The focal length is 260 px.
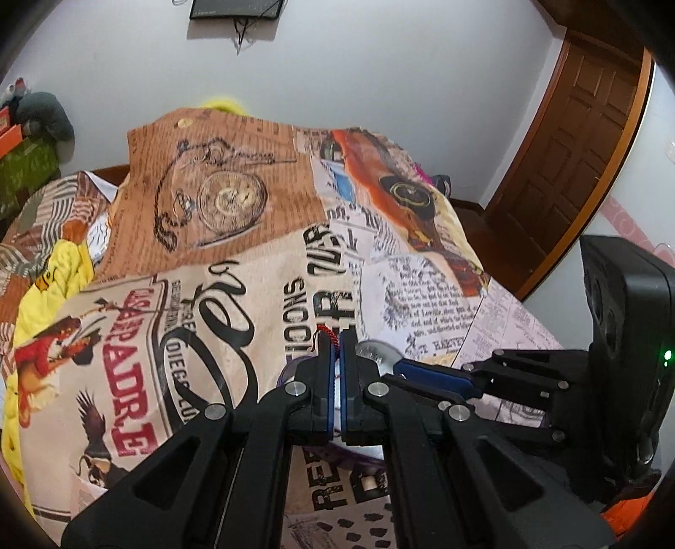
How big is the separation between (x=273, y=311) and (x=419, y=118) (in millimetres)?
1544

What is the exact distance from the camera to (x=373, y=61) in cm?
99.1

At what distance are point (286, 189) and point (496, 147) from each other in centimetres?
195.1

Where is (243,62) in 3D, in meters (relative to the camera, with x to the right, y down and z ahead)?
(-0.435, -0.962, 0.839)

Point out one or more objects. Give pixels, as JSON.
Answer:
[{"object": "red cord bracelet", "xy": [333, 338]}, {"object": "wooden door", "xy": [582, 139]}]

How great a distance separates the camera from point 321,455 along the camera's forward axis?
145 millimetres

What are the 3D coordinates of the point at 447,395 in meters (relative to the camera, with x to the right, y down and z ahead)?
(0.056, 0.063, 0.114)

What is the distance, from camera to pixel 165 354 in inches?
6.53

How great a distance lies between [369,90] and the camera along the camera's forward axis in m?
1.119

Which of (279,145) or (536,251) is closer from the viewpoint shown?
(279,145)

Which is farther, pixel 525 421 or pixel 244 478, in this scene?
pixel 525 421

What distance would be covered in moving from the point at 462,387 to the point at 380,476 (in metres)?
0.089

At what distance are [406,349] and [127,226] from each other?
487 mm

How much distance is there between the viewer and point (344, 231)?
35.9cm

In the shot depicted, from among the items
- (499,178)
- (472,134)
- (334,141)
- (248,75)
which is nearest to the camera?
(334,141)

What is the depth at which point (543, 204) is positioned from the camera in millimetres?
1417

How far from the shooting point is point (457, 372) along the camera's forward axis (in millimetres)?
132

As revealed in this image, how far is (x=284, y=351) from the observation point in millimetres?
201
